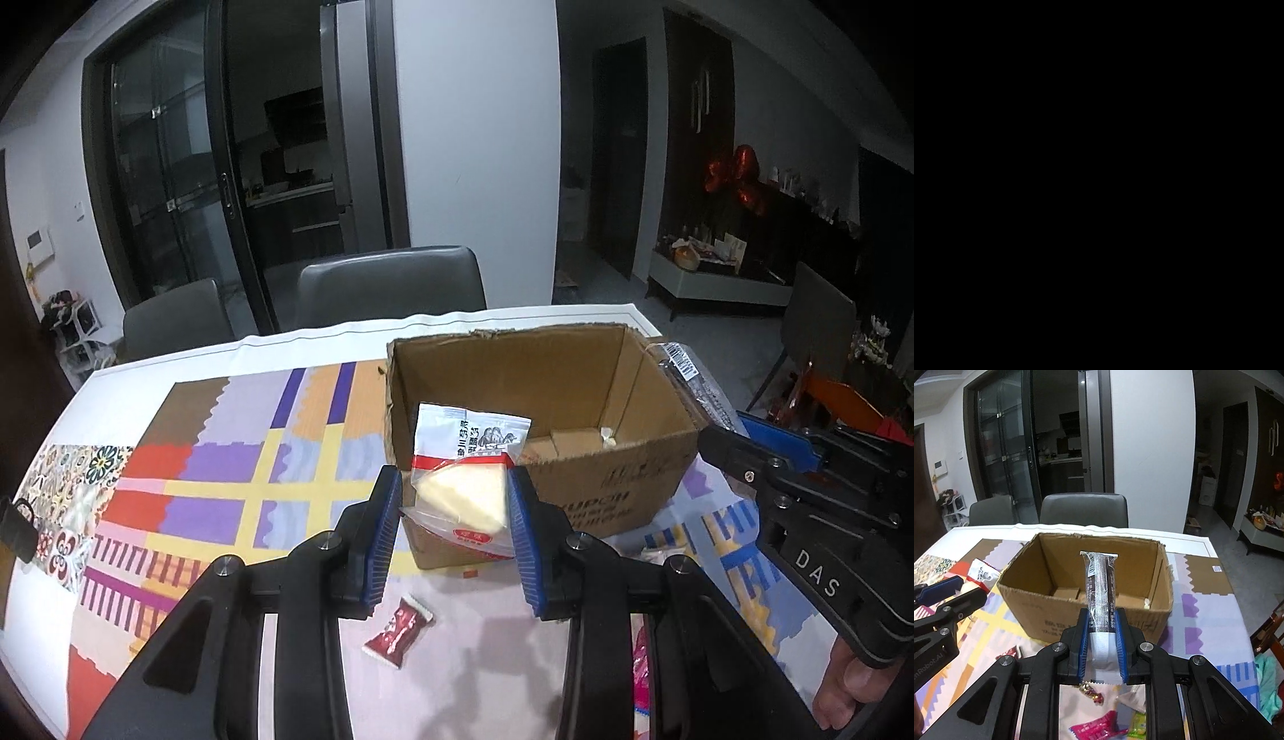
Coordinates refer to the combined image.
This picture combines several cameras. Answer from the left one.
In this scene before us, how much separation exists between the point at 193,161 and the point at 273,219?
75.36 inches

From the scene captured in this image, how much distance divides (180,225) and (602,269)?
9.920 ft

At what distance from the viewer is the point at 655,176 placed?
1861mm

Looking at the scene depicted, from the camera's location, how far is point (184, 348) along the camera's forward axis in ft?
2.242

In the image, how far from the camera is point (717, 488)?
31.9 cm

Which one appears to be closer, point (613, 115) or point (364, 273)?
point (364, 273)

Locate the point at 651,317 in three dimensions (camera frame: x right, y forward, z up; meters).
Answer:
(1.356, 2.091, 0.483)

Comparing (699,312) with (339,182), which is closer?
(339,182)

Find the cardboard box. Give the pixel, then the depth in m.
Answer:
[623,504], 0.247 m

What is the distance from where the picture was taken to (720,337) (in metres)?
1.898

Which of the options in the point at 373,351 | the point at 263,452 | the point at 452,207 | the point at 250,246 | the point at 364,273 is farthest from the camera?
the point at 250,246

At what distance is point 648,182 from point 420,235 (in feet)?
6.392

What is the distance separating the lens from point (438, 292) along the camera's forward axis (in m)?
0.663

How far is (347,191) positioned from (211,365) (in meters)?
1.110

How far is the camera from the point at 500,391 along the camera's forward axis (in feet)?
1.133

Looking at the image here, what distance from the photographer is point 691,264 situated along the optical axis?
5.736 feet

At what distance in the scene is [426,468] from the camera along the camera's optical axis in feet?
0.397

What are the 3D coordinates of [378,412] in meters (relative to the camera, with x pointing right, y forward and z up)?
(-0.096, 0.453, -0.033)
